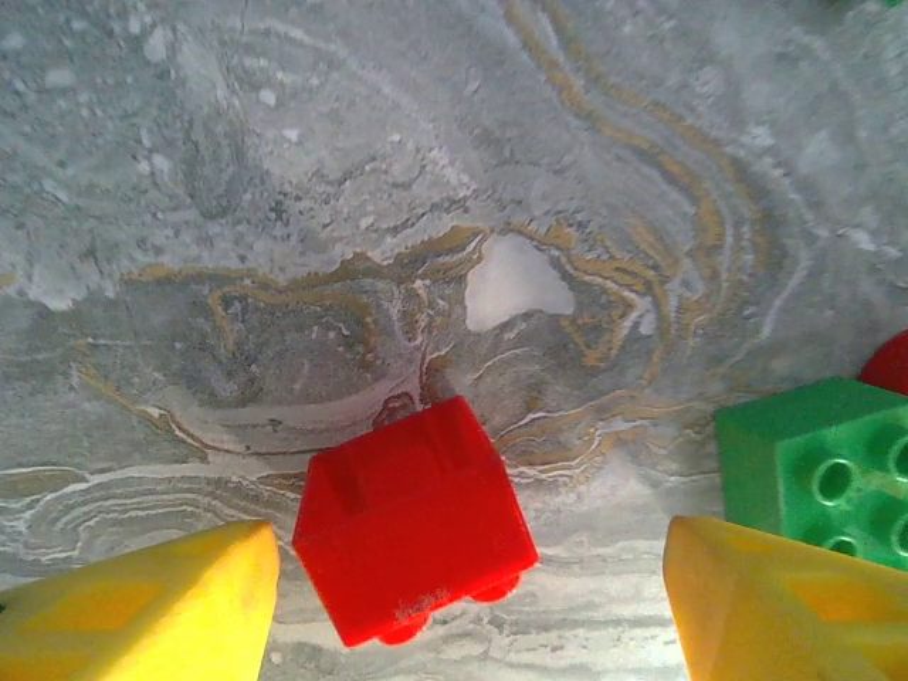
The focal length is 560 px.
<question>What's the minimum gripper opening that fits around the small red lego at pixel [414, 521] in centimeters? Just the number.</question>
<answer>3.2</answer>
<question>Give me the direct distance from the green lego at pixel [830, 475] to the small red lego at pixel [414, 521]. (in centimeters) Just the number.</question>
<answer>8.0</answer>
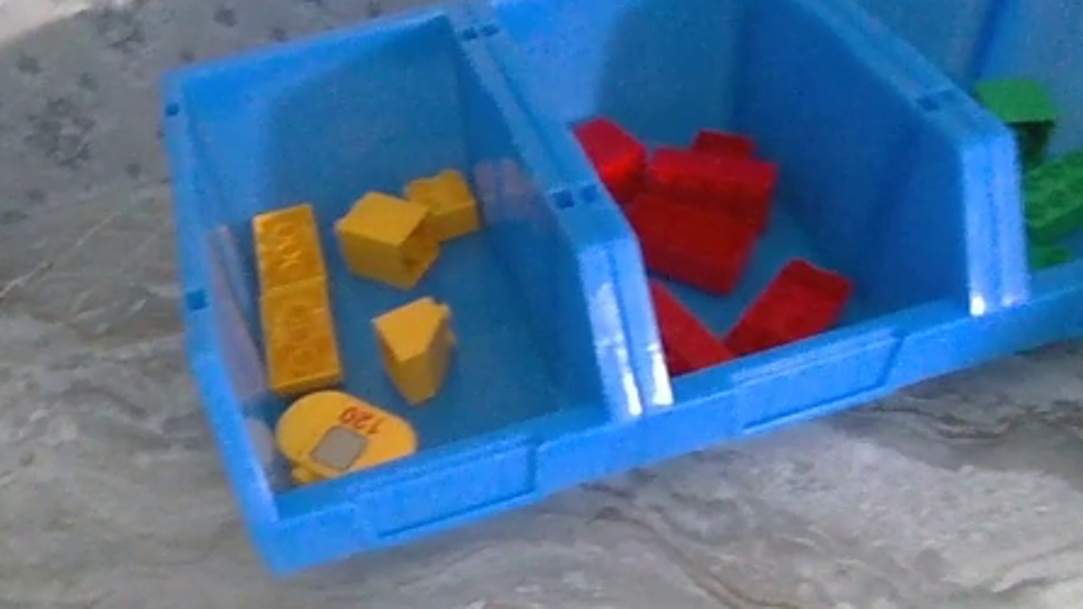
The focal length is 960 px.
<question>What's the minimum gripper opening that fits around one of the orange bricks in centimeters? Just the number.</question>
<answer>3.4</answer>
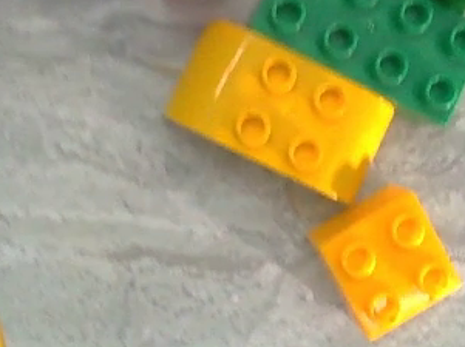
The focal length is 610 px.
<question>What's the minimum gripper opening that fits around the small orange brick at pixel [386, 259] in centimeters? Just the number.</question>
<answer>3.2</answer>
